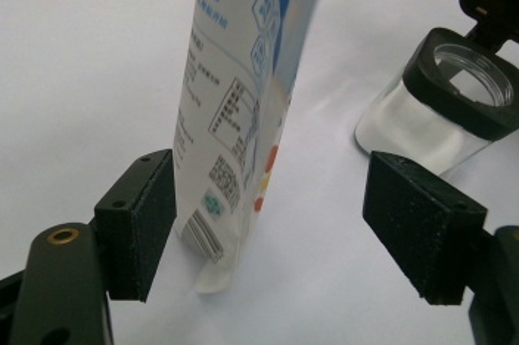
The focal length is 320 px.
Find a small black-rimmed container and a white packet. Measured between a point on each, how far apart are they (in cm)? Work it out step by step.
Small black-rimmed container: at (450, 105), depth ≈ 18.9 cm
White packet: at (251, 24), depth ≈ 9.9 cm
Offset across the image ≈ 12.3 cm
Depth offset = 18.9 − 9.9 = 9.0 cm
Straight-line distance = √(offset across the image² + depth offset²) = √(12.3² + 9.0²) = 15.2 cm
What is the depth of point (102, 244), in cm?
7.2
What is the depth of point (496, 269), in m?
0.06
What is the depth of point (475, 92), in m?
0.21
